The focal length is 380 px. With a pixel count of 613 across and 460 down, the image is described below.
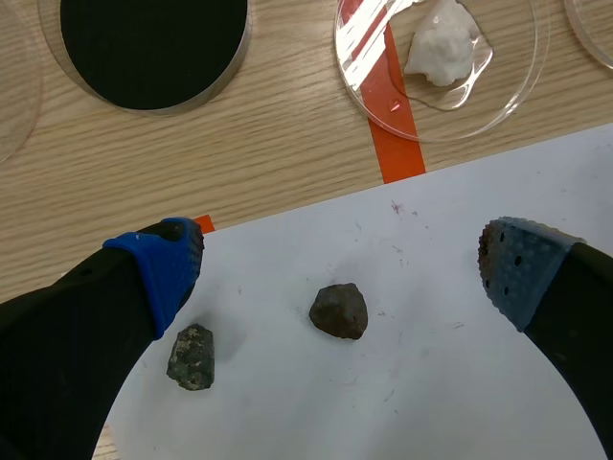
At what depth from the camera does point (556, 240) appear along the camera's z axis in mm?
82

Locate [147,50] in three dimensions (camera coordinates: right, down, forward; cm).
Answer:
(-7.3, -8.4, 16.7)

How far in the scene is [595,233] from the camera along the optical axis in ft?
0.57

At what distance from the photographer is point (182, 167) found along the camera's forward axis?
174 millimetres

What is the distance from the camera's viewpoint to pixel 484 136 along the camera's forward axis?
172mm

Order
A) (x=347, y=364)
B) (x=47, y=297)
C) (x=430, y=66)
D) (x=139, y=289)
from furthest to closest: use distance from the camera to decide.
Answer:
(x=347, y=364) > (x=430, y=66) > (x=139, y=289) > (x=47, y=297)

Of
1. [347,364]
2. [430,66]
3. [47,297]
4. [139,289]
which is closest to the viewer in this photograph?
[47,297]

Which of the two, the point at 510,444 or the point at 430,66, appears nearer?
the point at 430,66

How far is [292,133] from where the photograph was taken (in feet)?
0.57

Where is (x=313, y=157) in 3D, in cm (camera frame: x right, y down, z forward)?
(0.2, -3.6, 17.3)

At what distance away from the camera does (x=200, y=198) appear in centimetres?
17.5

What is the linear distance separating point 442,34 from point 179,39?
0.372 feet

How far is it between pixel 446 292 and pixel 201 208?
122 millimetres

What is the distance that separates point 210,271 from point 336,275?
5.9cm

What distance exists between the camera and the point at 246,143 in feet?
0.57

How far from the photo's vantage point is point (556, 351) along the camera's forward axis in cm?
8.5

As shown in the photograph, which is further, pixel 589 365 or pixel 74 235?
pixel 74 235

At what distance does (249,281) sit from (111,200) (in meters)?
0.07

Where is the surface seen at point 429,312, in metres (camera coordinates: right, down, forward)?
(0.057, 0.036, 0.178)

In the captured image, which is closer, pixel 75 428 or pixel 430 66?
pixel 75 428

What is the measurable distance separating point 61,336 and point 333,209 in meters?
0.13

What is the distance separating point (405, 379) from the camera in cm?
18.1

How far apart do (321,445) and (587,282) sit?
0.15m
